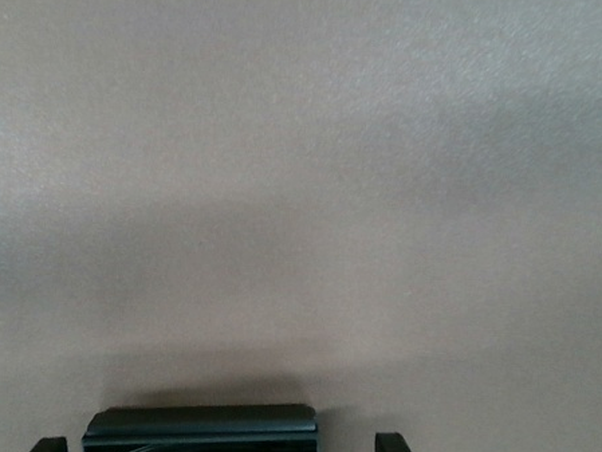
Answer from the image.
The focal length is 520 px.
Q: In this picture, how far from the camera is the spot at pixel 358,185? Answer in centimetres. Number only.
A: 15.8
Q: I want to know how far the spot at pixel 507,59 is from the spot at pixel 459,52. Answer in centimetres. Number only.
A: 1.4
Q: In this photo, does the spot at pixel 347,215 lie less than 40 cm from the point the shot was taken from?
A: Yes
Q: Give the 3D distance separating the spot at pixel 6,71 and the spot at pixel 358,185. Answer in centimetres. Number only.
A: 10.9
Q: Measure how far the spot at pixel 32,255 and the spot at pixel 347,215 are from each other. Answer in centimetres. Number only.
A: 9.8
